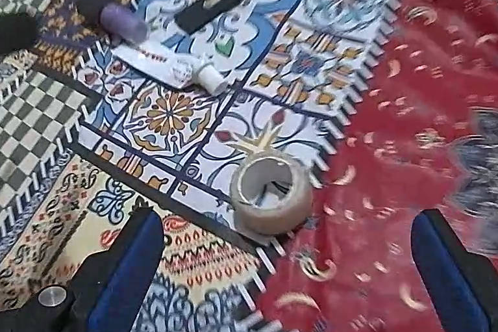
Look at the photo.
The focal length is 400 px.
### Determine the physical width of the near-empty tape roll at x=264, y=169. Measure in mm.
About 38 mm.

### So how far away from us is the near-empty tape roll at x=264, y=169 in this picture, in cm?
About 19.4 cm from the camera.

